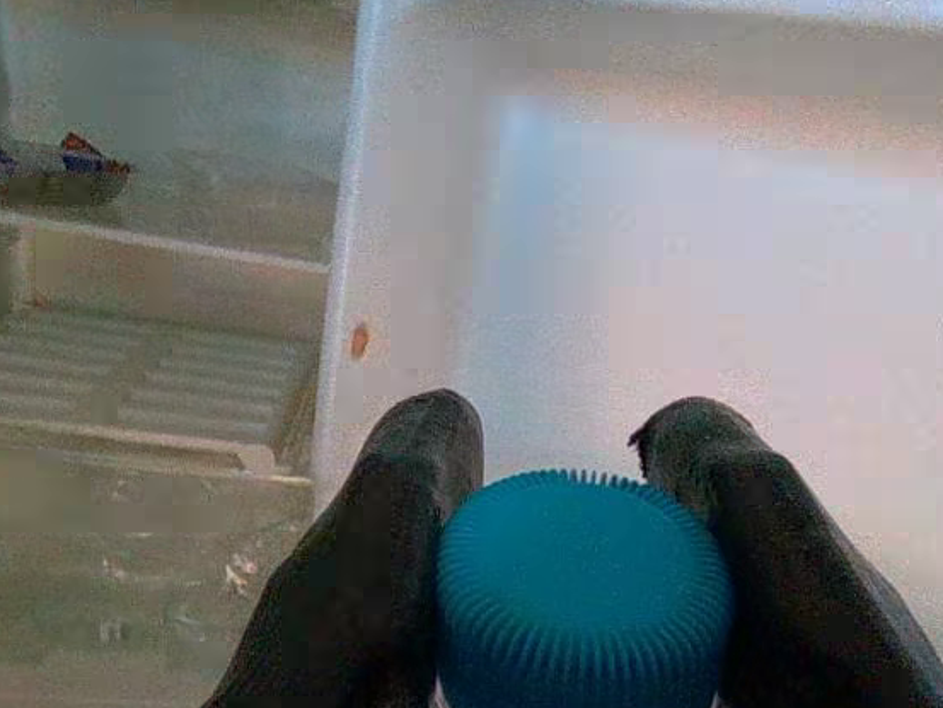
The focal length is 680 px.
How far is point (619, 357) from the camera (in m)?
0.281
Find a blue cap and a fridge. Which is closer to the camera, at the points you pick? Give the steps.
Blue cap: at (585, 587), depth ≈ 6.5 cm
Fridge: at (577, 207), depth ≈ 27.1 cm
Compare the depths: 6.5 < 27.1
Closer to the camera: blue cap
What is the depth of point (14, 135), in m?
0.625
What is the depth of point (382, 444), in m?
0.079
